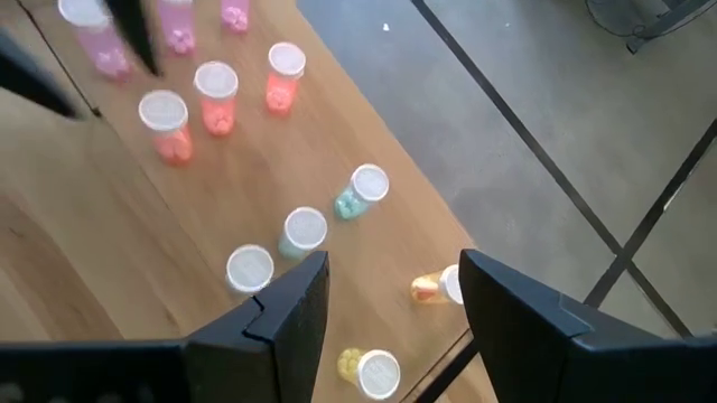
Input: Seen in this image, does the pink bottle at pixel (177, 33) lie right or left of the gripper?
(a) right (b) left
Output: b
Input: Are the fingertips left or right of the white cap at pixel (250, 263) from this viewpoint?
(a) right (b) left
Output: a
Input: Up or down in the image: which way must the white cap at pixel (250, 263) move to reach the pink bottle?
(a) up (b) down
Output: a
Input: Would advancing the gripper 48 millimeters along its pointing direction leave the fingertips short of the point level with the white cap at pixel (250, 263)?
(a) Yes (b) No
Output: a
